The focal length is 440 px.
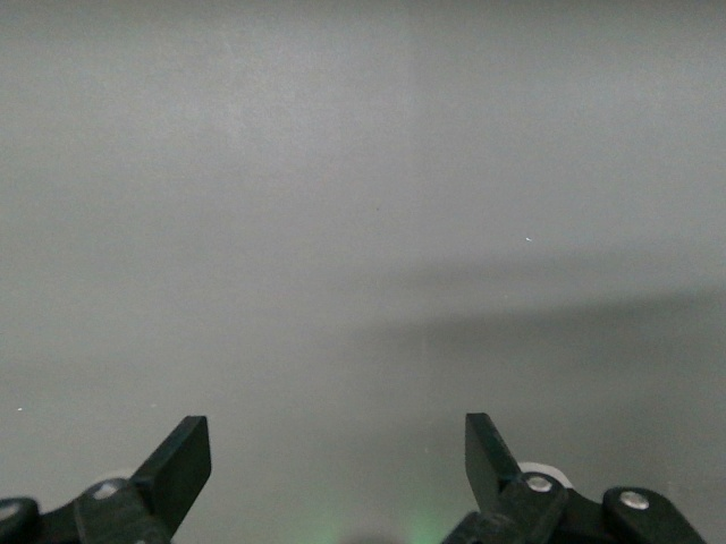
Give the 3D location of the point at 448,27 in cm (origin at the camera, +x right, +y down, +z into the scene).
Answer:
(9.4, -28.5, 49.8)

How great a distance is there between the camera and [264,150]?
1.738 ft

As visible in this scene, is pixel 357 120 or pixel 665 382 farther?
pixel 665 382

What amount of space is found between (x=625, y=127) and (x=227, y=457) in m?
0.684

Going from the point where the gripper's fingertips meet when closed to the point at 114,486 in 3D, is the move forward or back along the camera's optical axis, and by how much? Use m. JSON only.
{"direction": "back", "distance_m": 0.045}

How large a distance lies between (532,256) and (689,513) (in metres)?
0.478

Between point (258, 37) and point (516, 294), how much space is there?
0.443 m

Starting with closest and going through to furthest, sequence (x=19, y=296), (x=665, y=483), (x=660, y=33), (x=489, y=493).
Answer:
(x=489, y=493) < (x=660, y=33) < (x=19, y=296) < (x=665, y=483)

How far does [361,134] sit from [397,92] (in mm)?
64

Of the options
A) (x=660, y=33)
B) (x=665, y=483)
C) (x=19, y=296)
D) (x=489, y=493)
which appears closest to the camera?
(x=489, y=493)

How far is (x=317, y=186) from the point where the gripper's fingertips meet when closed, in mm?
417

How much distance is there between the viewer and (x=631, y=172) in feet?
1.760

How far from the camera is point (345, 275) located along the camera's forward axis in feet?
1.860

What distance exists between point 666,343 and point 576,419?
0.158 metres

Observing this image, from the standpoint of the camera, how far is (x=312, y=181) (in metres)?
0.539

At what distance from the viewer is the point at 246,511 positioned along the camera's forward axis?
65.4 centimetres

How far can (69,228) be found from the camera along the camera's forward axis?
21.71 inches

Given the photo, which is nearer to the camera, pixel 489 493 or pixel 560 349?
pixel 489 493

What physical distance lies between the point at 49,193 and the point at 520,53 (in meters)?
0.593

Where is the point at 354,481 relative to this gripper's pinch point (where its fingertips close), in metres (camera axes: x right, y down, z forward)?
(-0.007, 0.237, 0.476)

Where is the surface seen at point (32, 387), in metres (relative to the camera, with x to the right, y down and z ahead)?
(-0.463, 0.153, 0.604)

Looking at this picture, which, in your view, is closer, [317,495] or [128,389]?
[128,389]

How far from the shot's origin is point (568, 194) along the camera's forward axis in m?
0.543

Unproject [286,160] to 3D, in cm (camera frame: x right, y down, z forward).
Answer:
(-9.7, -14.1, 53.3)

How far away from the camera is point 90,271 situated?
565 millimetres

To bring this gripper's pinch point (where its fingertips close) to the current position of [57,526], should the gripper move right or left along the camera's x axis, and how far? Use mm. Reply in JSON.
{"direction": "left", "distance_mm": 63}

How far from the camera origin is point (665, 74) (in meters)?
0.510
